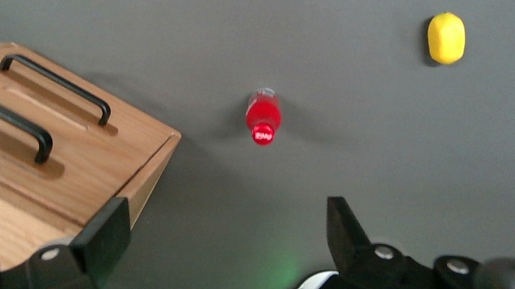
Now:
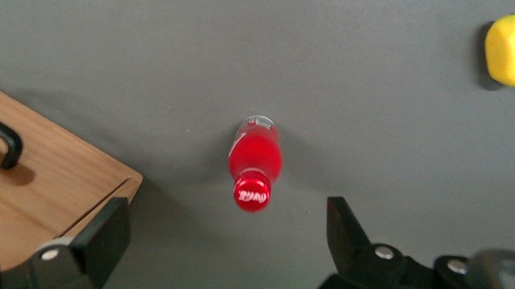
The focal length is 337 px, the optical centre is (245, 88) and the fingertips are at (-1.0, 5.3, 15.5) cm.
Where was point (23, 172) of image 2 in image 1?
[110, 128]
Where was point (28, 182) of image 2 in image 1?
[115, 134]
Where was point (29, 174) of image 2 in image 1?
[114, 129]
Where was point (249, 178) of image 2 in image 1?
[261, 125]
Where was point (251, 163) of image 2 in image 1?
[262, 117]
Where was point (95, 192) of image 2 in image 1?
[155, 142]
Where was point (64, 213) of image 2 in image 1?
[141, 153]
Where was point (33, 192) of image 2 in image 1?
[121, 140]
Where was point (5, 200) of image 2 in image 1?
[109, 144]
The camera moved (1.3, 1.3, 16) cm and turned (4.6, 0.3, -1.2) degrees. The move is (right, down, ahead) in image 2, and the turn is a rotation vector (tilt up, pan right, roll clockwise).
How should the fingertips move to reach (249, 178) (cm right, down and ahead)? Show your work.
In image 1: (261, 125)
Lens distortion: small
Without the rotation = (261, 125) rotated by (-4.6, -0.3, 1.2) degrees = (258, 153)
Parallax in y = 153 − 178 = -25 px
Pixels from centre = 153 − 88 = 65 px
Depth = (focal length × move down − pixels from centre × move ahead) / parallax = (337 × 1.3 − 65 × 16) / (-25) = (438.1 − 1040) / (-25) = -601.9 / (-25) = 24.1 cm
Right of the camera = (x − centre x) × depth / focal length = (249 − 245) × 24.1 / 337 = 0.3 cm
Down from the camera = (y − centre y) × depth / focal length = (178 − 88) × 24.1 / 337 = 6.4 cm
From the fingertips = (right, down, depth) − fingertips = (0.3, 6.4, 24.1) − (-1.0, 5.3, 15.5) = (1.3, 1.1, 8.6) cm
Is that point where the fingertips would close? no
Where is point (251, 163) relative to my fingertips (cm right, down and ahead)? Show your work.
In image 1: (262, 117)
Lens distortion: small
Without the rotation = (262, 117) rotated by (-4.6, -0.3, 1.2) degrees = (259, 145)
Parallax in y = 145 − 163 = -18 px
Pixels from centre = 145 − 88 = 57 px
Depth = (focal length × move down − pixels from centre × move ahead) / parallax = (337 × 1.3 − 57 × 16) / (-18) = (438.1 − 912) / (-18) = -473.9 / (-18) = 26.3 cm
Right of the camera = (x − centre x) × depth / focal length = (251 − 245) × 26.3 / 337 = 0.5 cm
Down from the camera = (y − centre y) × depth / focal length = (163 − 88) × 26.3 / 337 = 5.9 cm
From the fingertips = (right, down, depth) − fingertips = (0.5, 5.9, 26.3) − (-1.0, 5.3, 15.5) = (1.5, 0.6, 10.8) cm
Is that point where the fingertips would close? no
